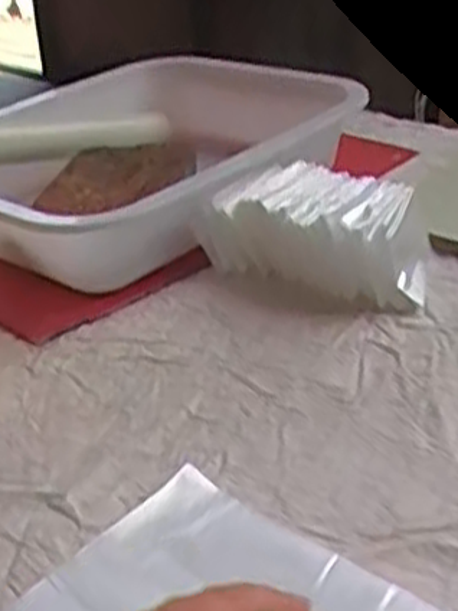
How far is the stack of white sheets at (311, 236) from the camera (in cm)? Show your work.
Edges: (200, 208), (428, 260)
Real size ≈ 18.2 cm
Size in the image = √((428 − 200)² + (260 − 208)²) = 234 px
Focal length ≈ 990 px
Distance = focal length × real size / size in the image = 990 × 18.2 / 234 = 77.0 cm
